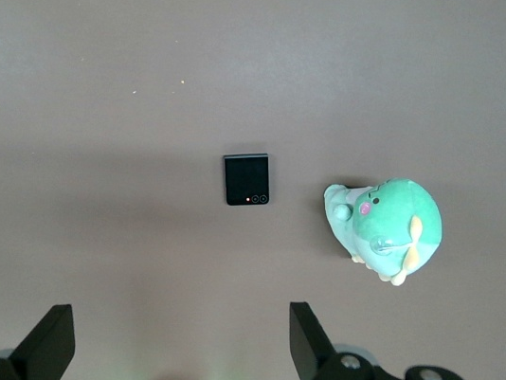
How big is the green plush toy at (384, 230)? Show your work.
Actual size ≈ 12.0 cm
Endpoints: (380, 185), (389, 279)
Size in pixels = √((389 - 380)² + (279 - 185)²) = 94 px
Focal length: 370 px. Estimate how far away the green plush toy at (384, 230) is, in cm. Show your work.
Depth = focal length · actual size / size in pixels = 370 · 12.0 / 94 = 47.2 cm
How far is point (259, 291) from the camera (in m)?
0.650
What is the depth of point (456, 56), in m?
0.555
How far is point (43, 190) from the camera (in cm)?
64.1
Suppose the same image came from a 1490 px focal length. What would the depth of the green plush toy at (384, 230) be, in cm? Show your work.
Depth = focal length · actual size / size in pixels = 1490 · 12.0 / 94 = 190.2 cm
